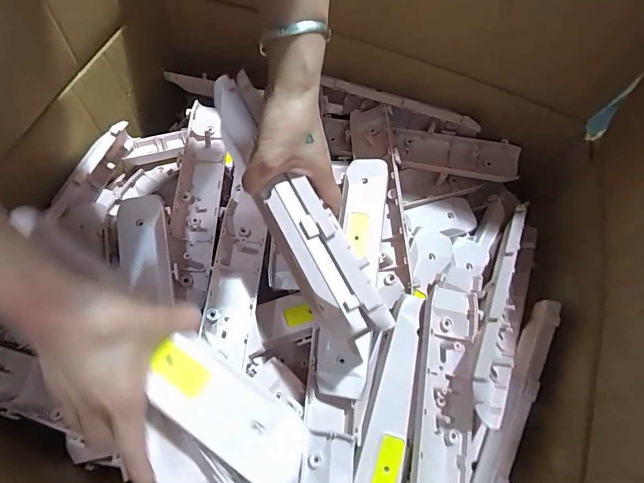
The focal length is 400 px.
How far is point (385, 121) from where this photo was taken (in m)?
0.531

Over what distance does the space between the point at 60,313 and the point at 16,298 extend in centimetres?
2.2

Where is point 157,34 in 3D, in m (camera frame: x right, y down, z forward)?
(-0.235, -0.294, 0.560)

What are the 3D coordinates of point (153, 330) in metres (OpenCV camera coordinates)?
(-0.108, 0.057, 0.251)

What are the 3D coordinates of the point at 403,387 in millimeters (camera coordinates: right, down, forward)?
(82, 148, 418)

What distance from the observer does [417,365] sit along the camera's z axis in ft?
1.341

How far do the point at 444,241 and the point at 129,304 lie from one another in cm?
36.8

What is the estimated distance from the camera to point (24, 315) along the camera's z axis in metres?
0.210

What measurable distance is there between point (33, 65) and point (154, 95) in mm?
265

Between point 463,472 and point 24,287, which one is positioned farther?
point 463,472

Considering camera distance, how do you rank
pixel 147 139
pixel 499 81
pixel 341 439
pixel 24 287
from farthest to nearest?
1. pixel 147 139
2. pixel 499 81
3. pixel 341 439
4. pixel 24 287

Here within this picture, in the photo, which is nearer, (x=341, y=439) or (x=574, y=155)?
(x=341, y=439)

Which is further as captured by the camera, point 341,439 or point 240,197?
point 240,197

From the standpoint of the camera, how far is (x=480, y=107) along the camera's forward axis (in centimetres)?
52.3

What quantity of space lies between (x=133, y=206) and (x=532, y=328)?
17.51 inches

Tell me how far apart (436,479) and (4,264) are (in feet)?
1.308

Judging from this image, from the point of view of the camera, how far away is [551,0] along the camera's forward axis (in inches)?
15.09

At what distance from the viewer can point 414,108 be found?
524 mm

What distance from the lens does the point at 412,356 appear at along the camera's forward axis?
1.393ft

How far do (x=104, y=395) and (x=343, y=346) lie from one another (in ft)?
0.788

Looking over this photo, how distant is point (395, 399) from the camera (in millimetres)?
414

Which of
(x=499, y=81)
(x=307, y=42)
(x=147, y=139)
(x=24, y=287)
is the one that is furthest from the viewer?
(x=147, y=139)

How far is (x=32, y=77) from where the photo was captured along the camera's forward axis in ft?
1.247
